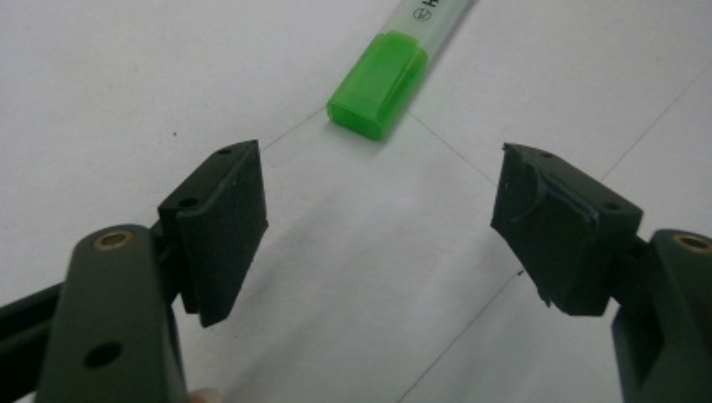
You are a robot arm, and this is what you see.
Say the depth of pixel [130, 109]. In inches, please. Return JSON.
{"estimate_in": 5.8}
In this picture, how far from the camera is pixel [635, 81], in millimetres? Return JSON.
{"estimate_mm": 150}
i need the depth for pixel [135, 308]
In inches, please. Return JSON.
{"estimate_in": 2.3}
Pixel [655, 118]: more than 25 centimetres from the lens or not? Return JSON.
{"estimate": false}
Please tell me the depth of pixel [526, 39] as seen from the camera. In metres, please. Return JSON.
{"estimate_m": 0.161}
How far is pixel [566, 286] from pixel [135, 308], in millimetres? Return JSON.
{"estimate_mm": 84}
